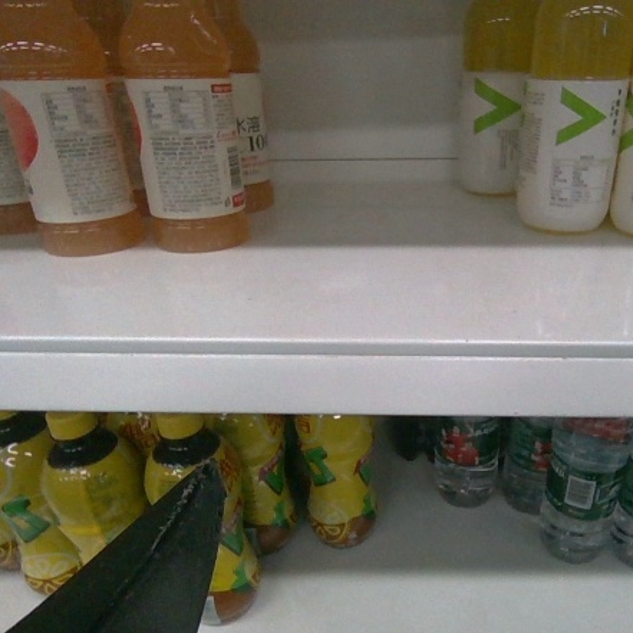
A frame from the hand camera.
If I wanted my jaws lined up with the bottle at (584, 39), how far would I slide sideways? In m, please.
Right: 0.104 m
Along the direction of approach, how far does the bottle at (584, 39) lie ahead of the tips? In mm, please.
326 mm
